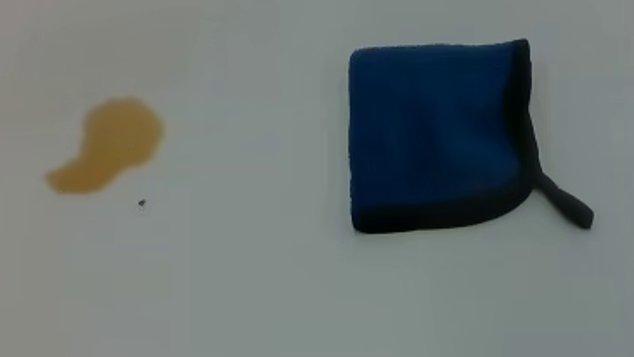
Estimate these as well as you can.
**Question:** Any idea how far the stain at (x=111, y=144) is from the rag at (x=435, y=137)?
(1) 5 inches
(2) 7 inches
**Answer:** (2)

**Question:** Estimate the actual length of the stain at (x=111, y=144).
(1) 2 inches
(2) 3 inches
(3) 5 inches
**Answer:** (2)

